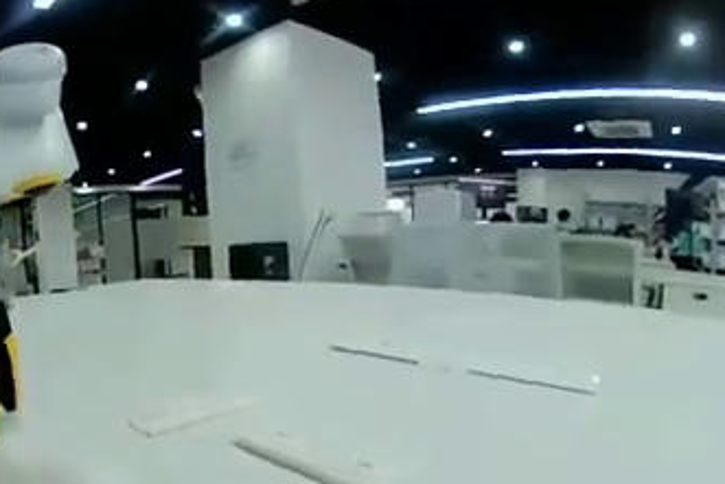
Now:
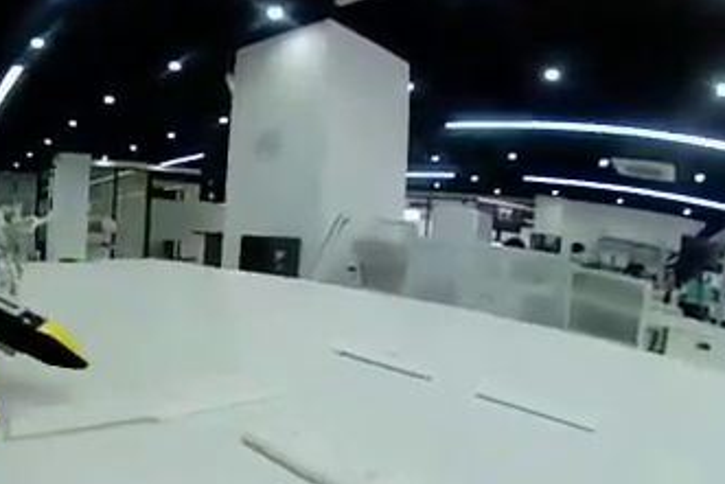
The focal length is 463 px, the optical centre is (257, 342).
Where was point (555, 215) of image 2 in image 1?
[538, 186]
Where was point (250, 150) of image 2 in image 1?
[227, 159]
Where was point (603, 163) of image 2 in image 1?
[579, 128]
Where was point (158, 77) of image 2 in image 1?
[127, 98]
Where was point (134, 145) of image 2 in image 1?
[112, 169]
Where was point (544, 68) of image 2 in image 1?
[507, 42]
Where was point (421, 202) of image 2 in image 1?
[403, 190]
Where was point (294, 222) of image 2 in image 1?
[278, 226]
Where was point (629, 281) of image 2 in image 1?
[619, 242]
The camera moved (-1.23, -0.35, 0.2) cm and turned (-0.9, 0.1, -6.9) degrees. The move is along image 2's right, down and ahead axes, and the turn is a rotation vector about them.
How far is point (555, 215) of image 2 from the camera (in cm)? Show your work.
Match in image 1: (538, 186)
Lens distortion: too large to triangulate
Depth ≈ 474.1 cm
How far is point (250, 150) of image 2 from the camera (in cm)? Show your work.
Match in image 1: (227, 159)
Lens distortion: too large to triangulate
Depth ≈ 319.4 cm
